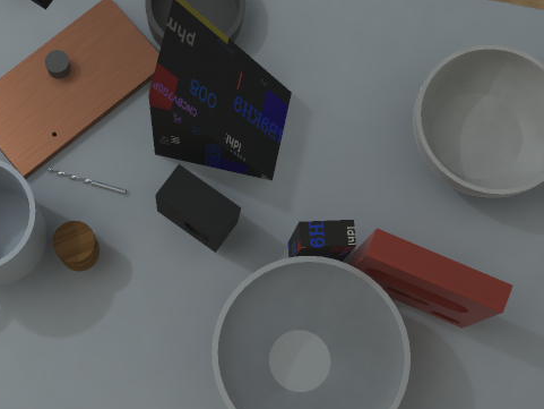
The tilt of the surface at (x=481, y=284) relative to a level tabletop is 0°.
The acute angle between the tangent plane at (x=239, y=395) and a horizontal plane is 63°.
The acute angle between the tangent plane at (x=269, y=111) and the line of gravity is 36°.
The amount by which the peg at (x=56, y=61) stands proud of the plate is 1.5 centimeters.
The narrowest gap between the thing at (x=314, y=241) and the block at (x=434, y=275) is 0.7 centimeters.
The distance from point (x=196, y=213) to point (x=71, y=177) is 12.2 centimeters.
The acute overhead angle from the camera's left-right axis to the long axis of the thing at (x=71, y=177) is 15°.
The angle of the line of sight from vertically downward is 15°.
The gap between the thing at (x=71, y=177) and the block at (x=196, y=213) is 3.0 centimeters.
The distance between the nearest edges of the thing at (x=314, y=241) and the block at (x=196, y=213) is 4.5 centimeters.
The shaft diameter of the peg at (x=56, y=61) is 2.0 centimeters.
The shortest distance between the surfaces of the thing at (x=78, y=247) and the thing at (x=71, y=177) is 3.9 centimeters.
